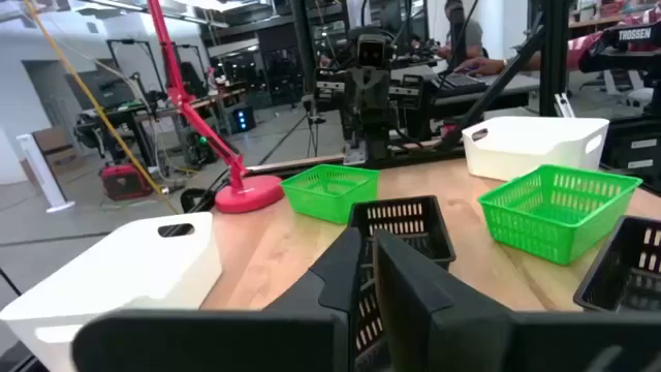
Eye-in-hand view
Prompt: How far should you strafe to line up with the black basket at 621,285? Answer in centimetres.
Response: The left/right gap between the gripper fingers and the black basket at 621,285 measures 25.6 cm right.

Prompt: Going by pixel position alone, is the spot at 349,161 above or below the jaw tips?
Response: In the camera image, the spot at 349,161 is above the jaw tips.

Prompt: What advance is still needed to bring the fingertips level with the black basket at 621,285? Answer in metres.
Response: The approach-axis offset between the TCP and the black basket at 621,285 is 0.163 m.

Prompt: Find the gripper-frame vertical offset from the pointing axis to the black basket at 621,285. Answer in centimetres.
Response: The up/down offset of the black basket at 621,285 from the tool axis, in the gripper's own frame, is 13.4 cm down.

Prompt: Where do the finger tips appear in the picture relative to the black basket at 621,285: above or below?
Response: The finger tips appear above the black basket at 621,285 in the picture.

